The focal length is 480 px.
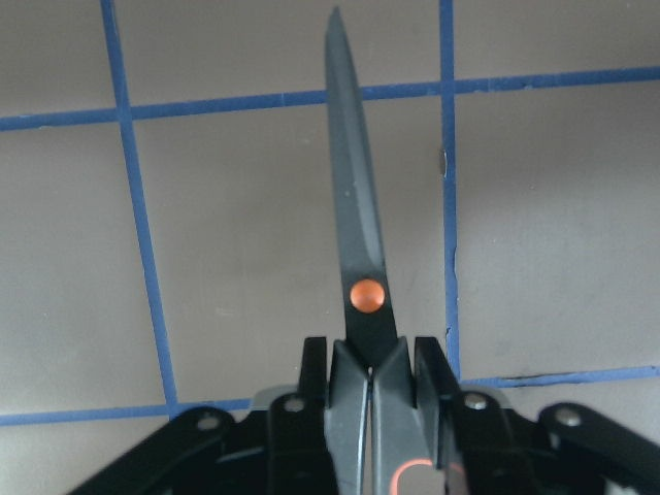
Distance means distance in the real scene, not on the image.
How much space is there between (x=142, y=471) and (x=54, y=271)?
346 millimetres

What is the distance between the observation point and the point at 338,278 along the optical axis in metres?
0.385

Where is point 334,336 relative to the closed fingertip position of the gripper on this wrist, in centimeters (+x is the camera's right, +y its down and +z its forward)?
(-1.4, 3.5, 23.5)

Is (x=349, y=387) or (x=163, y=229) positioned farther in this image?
(x=163, y=229)

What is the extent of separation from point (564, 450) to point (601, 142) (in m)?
0.331

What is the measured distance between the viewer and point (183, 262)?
37.9 cm

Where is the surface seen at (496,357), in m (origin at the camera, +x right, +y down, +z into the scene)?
(0.132, 0.093, 0.402)

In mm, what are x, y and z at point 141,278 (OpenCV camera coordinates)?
(-156, 26, 381)

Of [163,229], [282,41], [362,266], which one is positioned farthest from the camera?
[163,229]

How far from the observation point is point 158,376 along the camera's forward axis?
399mm

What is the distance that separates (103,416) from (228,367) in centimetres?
11.6

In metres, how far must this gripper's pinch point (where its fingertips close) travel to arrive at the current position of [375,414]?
0.018

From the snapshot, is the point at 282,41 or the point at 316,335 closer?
the point at 282,41

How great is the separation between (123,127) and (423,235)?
9.47 inches

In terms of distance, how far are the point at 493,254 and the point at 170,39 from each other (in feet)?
0.952

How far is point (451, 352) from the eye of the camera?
400mm

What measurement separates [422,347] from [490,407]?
4.2 centimetres

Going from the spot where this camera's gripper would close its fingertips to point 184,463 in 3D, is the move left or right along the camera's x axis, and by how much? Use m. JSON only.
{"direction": "left", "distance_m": 0.041}

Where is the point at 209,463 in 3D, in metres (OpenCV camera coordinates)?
(-0.026, 0.045, 0.099)

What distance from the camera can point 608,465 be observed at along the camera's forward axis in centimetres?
9.0

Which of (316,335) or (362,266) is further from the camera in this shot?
(316,335)

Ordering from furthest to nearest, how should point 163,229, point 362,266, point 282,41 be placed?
point 163,229
point 282,41
point 362,266

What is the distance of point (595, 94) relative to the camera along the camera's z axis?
35.8 cm

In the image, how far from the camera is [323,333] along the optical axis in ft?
1.295

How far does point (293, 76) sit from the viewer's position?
35.1 centimetres

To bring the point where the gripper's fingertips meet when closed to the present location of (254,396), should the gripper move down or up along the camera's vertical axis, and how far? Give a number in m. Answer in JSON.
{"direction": "down", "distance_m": 0.088}

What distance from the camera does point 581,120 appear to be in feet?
1.187
